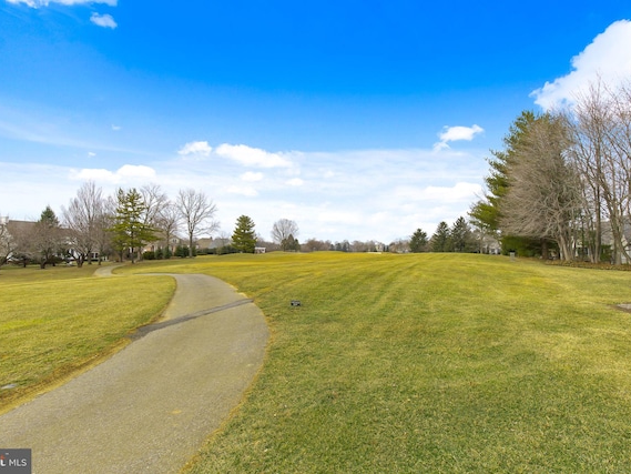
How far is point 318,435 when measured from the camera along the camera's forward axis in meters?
2.92

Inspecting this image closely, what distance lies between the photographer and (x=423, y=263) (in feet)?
69.5

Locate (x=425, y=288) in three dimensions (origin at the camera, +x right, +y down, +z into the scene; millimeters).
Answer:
(3870, 1810, 11343)

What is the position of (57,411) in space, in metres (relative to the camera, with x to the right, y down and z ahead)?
(-2.96, 1.99, 3.59)

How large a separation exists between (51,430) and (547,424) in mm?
4867

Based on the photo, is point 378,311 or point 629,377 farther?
point 378,311

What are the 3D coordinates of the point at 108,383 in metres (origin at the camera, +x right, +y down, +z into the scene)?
(-2.87, 2.03, 4.35)

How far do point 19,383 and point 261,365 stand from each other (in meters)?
3.31

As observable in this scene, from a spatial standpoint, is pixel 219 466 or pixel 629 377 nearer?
pixel 219 466

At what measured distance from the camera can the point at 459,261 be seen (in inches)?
916

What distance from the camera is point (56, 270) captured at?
114 feet

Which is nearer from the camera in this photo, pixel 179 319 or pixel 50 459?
pixel 50 459

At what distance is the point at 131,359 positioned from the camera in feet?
17.5

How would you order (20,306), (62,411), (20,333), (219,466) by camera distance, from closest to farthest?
1. (219,466)
2. (62,411)
3. (20,333)
4. (20,306)

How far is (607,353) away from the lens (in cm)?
484

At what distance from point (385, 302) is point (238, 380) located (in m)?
5.67

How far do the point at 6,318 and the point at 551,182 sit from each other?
31.6 metres

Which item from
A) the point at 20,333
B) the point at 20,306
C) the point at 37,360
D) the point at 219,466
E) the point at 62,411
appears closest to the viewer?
the point at 219,466

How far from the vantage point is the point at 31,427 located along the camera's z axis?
10.6 feet

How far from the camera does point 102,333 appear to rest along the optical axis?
22.2 feet

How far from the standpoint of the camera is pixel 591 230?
25878mm

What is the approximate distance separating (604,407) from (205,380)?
4.60 meters

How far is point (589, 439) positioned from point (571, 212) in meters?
27.6
